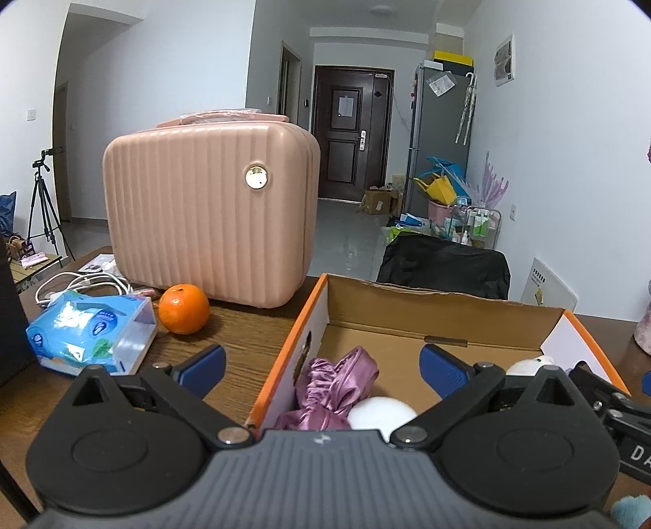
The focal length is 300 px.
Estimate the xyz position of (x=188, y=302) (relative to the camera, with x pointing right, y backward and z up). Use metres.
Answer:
(-0.153, -0.320, -0.035)

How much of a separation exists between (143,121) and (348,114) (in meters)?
2.893

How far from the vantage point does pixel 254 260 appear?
1.154ft

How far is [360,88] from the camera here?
153.44 inches

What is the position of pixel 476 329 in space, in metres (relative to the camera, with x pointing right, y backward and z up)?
(0.189, -0.339, -0.071)

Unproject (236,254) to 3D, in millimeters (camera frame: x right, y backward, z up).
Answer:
(-104, -352, 21)

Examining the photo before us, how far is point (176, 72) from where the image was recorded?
7.033 feet

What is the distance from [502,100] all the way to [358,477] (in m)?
2.330

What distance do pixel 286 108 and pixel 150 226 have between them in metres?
3.629

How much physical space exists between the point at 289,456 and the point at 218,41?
117.07 inches

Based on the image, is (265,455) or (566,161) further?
(566,161)

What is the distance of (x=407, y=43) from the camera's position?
10.777 ft

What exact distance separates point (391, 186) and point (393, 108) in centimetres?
119.8

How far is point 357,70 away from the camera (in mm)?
3770

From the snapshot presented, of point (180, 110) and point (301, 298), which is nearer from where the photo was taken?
point (301, 298)

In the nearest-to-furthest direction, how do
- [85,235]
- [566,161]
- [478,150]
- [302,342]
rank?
[302,342]
[566,161]
[478,150]
[85,235]

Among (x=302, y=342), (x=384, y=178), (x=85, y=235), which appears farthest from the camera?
(x=384, y=178)

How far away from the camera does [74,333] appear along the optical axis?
225mm

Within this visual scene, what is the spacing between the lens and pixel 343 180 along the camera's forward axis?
4.542 meters

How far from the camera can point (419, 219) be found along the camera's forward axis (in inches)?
105.71

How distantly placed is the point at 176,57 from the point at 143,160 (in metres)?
2.819

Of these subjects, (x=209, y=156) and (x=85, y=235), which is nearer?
(x=209, y=156)

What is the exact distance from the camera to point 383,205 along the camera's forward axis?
3.990 metres
